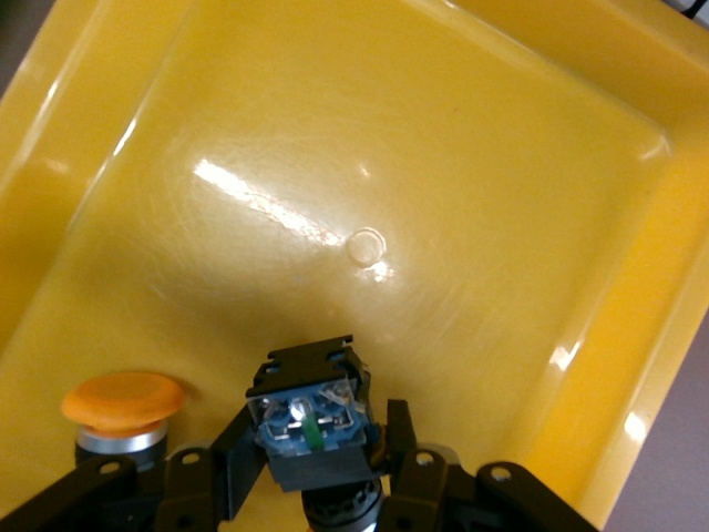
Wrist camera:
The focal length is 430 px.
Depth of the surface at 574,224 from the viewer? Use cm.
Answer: From where the picture was taken, the surface at 574,224 is about 19.5 centimeters away.
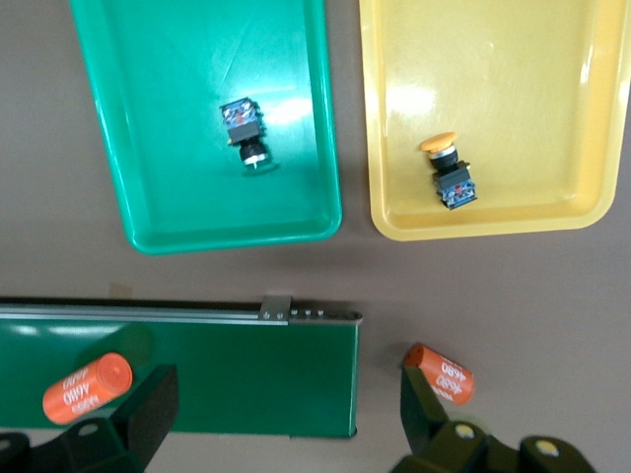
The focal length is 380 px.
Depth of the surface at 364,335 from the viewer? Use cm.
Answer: From where the picture was taken, the surface at 364,335 is about 49.5 centimeters away.
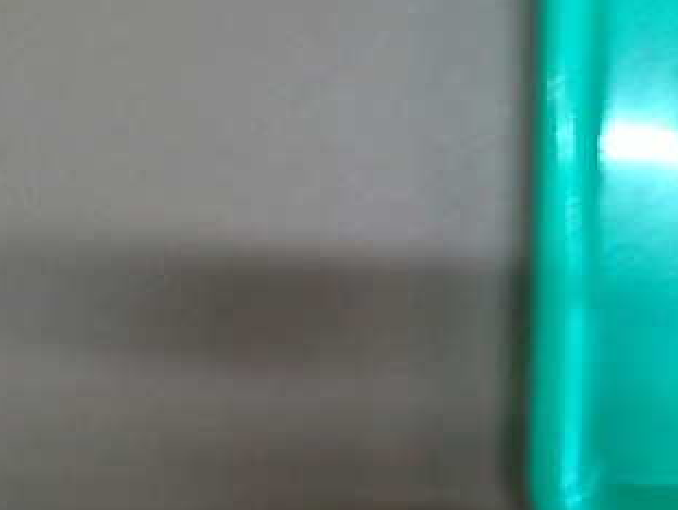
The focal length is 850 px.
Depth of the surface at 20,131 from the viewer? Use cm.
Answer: From where the picture was taken, the surface at 20,131 is about 24.9 centimeters away.
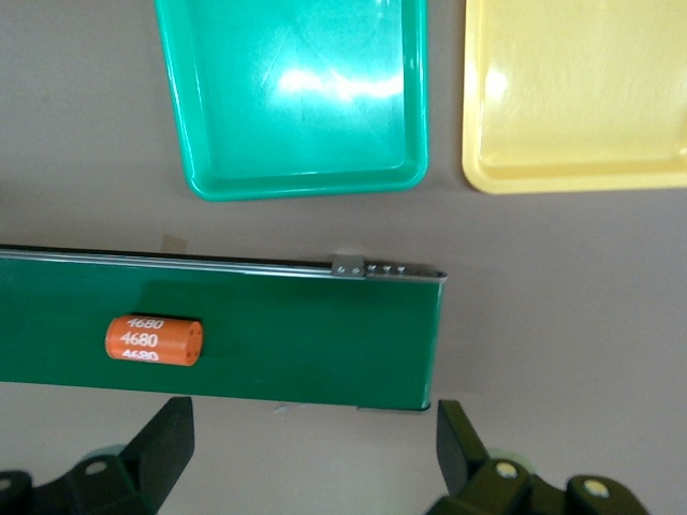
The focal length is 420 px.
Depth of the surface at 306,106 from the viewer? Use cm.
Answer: From where the picture was taken, the surface at 306,106 is about 42.8 centimeters away.
